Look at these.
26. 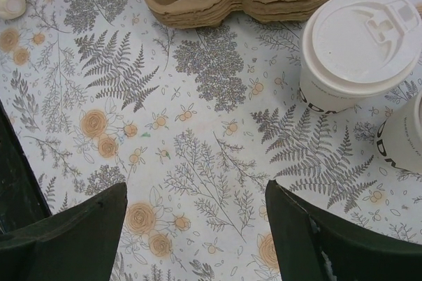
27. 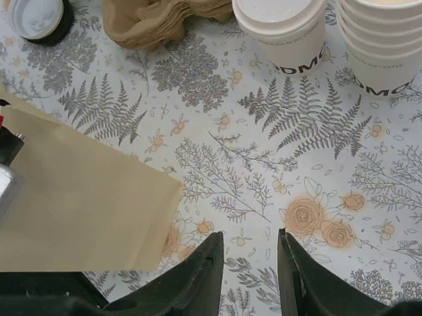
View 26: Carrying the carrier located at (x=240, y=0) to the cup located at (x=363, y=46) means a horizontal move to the right in the frame.
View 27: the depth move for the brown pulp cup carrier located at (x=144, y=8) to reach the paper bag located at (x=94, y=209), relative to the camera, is closer
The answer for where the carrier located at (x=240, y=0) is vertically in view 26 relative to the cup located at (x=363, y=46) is up.
